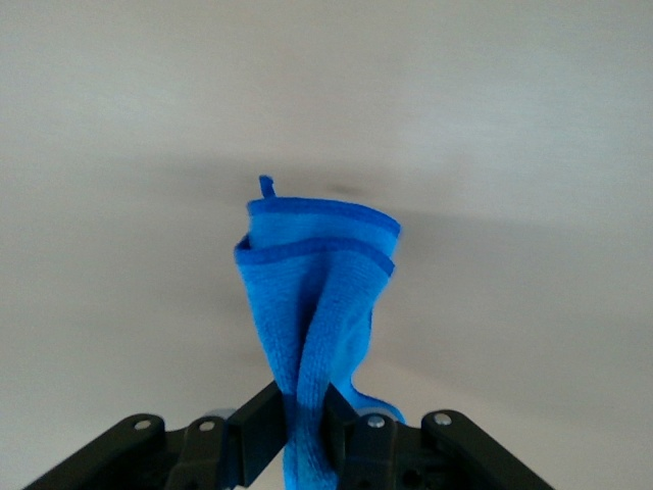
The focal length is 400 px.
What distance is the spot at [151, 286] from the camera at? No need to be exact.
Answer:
Approximately 14 inches.
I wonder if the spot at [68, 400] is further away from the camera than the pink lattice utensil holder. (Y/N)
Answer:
The camera can't see the pink lattice utensil holder from here.
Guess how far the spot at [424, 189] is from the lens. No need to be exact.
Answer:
Around 12 inches.
